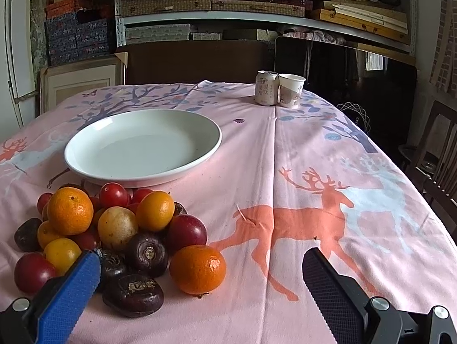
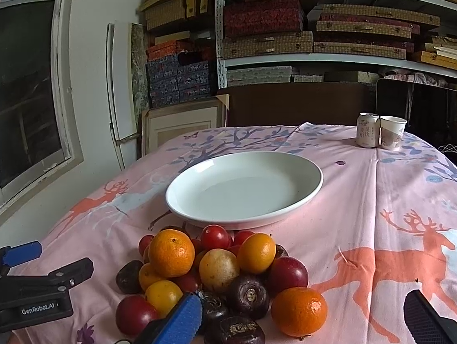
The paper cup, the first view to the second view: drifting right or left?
Right
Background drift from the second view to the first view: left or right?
Left
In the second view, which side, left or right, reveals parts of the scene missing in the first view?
Left
